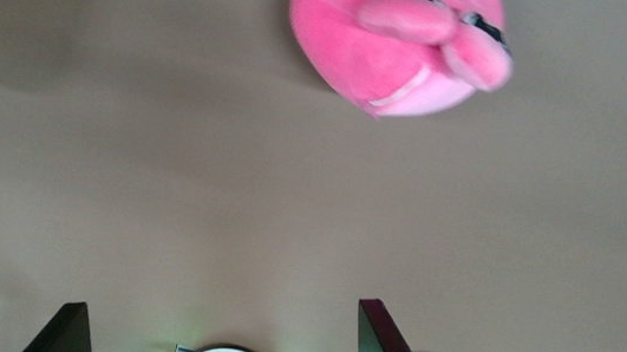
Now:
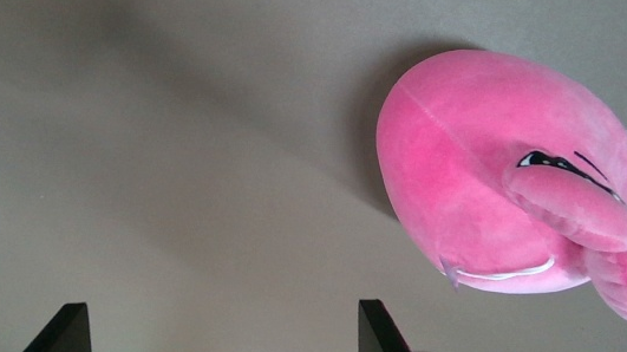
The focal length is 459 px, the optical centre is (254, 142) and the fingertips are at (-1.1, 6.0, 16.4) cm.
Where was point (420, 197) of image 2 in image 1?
[329, 58]
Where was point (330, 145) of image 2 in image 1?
[270, 51]
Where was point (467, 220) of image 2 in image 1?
[359, 61]
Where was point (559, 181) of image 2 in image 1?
[385, 2]
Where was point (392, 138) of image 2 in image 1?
[297, 22]
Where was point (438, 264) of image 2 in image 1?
[361, 105]
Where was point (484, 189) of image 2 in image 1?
[362, 33]
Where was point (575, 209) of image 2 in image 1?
[395, 17]
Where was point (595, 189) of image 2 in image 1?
out of view
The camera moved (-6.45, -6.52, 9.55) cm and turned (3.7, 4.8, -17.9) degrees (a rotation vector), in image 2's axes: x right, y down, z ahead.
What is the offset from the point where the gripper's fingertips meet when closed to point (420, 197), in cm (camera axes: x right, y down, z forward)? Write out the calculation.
Same point in image 1: (329, 58)
Lens distortion: small
Without the rotation = (329, 58) rotated by (-3.7, -4.8, 17.9) degrees = (307, 109)
Disparity in x = 307 - 420 = -113 px
Pixels from centre = 307 - 254 = 53 px
Depth = (focal length * move right - pixels from centre * move ahead) / disparity = (459 * (-6.45) - 53 * 9.55) / (-113) = (-2960.55 - 506.15) / (-113) = -3466.7 / (-113) = 30.7 cm
Right of the camera = (x - centre x) * depth / focal length = (420 - 254) * 30.7 / 459 = 11.1 cm
Down from the camera = (y - centre y) * depth / focal length = (197 - 142) * 30.7 / 459 = 3.7 cm
Offset = (right, down, depth) - fingertips = (11.1, 3.7, 30.7) - (-1.1, 6.0, 16.4) = (12.2, -2.3, 14.3) cm
Between the fingers? no
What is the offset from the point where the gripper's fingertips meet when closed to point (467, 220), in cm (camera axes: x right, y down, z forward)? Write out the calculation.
Same point in image 1: (359, 61)
Lens distortion: small
Without the rotation = (359, 61) rotated by (-3.7, -4.8, 17.9) degrees = (334, 121)
Disparity in x = 334 - 467 = -133 px
Pixels from centre = 334 - 254 = 80 px
Depth = (focal length * move right - pixels from centre * move ahead) / disparity = (459 * (-6.45) - 80 * 9.55) / (-133) = (-2960.55 - 764) / (-133) = -3724.55 / (-133) = 28.0 cm
Right of the camera = (x - centre x) * depth / focal length = (467 - 254) * 28.0 / 459 = 13.0 cm
Down from the camera = (y - centre y) * depth / focal length = (220 - 142) * 28.0 / 459 = 4.8 cm
Offset = (right, down, depth) - fingertips = (13.0, 4.8, 28.0) - (-1.1, 6.0, 16.4) = (14.1, -1.2, 11.6) cm
Between the fingers? no
